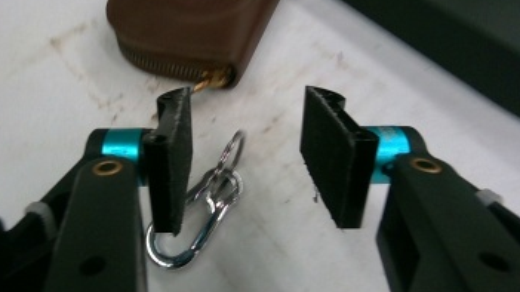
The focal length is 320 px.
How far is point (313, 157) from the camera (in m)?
0.104
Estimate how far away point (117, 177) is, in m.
0.072
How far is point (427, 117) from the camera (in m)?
0.161
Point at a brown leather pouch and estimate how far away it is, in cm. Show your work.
Location: (193, 2)
Opposite edges: (108, 20), (268, 20)
Size in pixels = 268 - 108 = 160 px
Actual size ~ 8.6 cm
Distance from the camera = focal length * actual size / size in pixels = 320 * 8.6 / 160 = 17.2 cm
